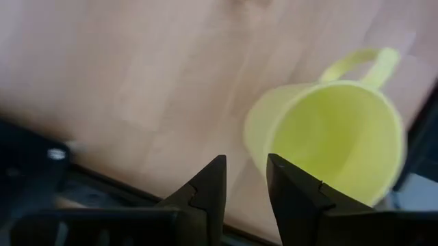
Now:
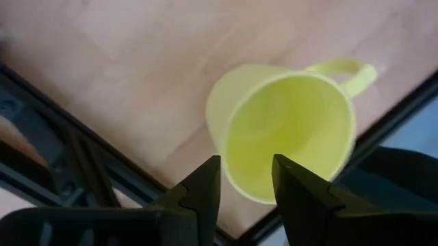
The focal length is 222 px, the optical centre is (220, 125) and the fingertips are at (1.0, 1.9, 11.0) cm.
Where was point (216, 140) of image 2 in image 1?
[261, 169]
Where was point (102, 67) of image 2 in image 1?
[150, 140]
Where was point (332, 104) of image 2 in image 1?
[365, 104]
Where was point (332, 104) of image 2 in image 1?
[365, 105]
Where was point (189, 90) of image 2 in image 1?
[226, 132]
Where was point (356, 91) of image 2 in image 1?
[382, 77]
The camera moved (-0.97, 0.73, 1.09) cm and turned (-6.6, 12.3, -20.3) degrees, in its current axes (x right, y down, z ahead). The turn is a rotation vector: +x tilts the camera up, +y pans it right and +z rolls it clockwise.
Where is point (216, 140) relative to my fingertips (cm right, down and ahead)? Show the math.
Same point in image 1: (261, 169)
Lens distortion: small
Without the rotation = (261, 169) rotated by (6.6, -12.3, 20.3) degrees = (201, 146)
Parallax in x = 201 - 216 = -15 px
Pixels from centre = 201 - 220 = -19 px
Depth = (focal length * move right - pixels from centre * move ahead) / parallax = (222 * (-0.97) - (-19) * 1.09) / (-15) = (-215.34 - (-20.71)) / (-15) = -194.63 / (-15) = 13.0 cm
Right of the camera = (x - centre x) * depth / focal length = (216 - 220) * 13.0 / 222 = -0.2 cm
Down from the camera = (y - centre y) * depth / focal length = (140 - 125) * 13.0 / 222 = 0.9 cm
From the fingertips = (right, down, depth) - fingertips = (-0.2, 0.9, 13.0) - (1.0, 1.9, 11.0) = (-1.2, -1.0, 2.0) cm
Between the fingers? no
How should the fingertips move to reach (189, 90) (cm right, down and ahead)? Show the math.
Same point in image 1: (226, 132)
Lens distortion: small
Without the rotation = (226, 132) rotated by (6.6, -12.3, 20.3) degrees = (180, 100)
Parallax in y = 100 - 90 = 10 px
Pixels from centre = 100 - 125 = -25 px
Depth = (focal length * move down - pixels from centre * move ahead) / parallax = (222 * 0.73 - (-25) * 1.09) / 10 = (162.06 - (-27.25)) / 10 = 189.31 / 10 = 18.9 cm
Right of the camera = (x - centre x) * depth / focal length = (189 - 220) * 18.9 / 222 = -2.6 cm
Down from the camera = (y - centre y) * depth / focal length = (90 - 125) * 18.9 / 222 = -3.0 cm
From the fingertips = (right, down, depth) - fingertips = (-2.6, -3.0, 18.9) - (1.0, 1.9, 11.0) = (-3.6, -4.9, 7.9) cm
Between the fingers? no
